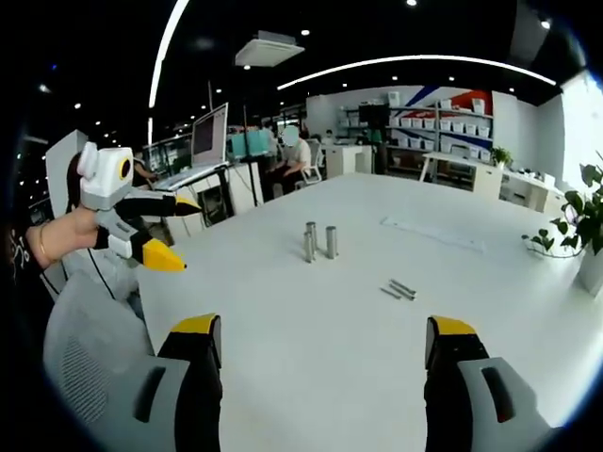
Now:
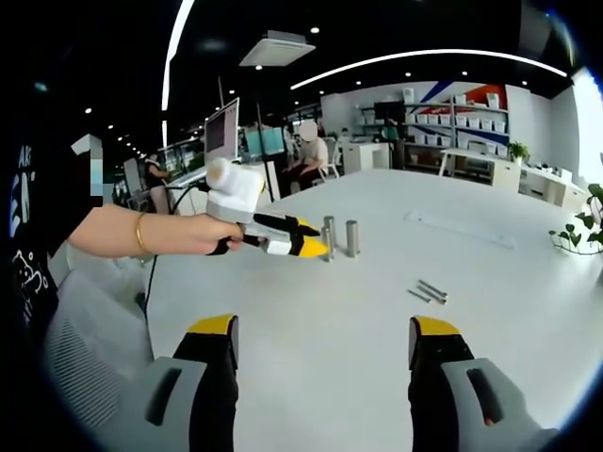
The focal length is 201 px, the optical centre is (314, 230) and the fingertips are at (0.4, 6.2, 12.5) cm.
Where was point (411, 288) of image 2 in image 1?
[384, 286]
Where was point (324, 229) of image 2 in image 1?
[306, 234]
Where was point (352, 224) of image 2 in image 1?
[332, 230]
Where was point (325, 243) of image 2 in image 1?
[307, 246]
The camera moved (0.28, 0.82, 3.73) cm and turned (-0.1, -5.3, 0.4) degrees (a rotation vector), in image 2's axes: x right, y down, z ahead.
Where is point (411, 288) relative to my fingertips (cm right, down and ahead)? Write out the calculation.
Match in image 1: (384, 286)
Lens distortion: too large to triangulate
Depth by eye ≈ 25.7 cm
Right of the camera ≈ 14.1 cm
Down from the camera ≈ 8.4 cm
From the fingertips = (right, down, depth) - fingertips = (14.1, 8.4, 25.7) - (0.4, 6.2, 12.5) = (13.7, 2.2, 13.2) cm
Would closing now pinch that exact spot? no
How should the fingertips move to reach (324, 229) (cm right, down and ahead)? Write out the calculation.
Match in image 1: (306, 234)
Lens distortion: small
Corrected for the turn = (306, 234) rotated by (0.1, 5.3, -0.4) degrees = (325, 234)
Parallax in y = 234 - 229 = 5 px, too small to triangulate
Depth by eye ≈ 36.8 cm
Right of the camera = (x - centre x) × depth / focal length = (324 - 314) × 36.8 / 201 = 1.8 cm
Down from the camera = (y - centre y) × depth / focal length = (229 - 230) × 36.8 / 201 = -0.2 cm
From the fingertips = (right, down, depth) - fingertips = (1.8, -0.2, 36.8) - (0.4, 6.2, 12.5) = (1.4, -6.4, 24.3) cm
Would closing now pinch that exact spot? no
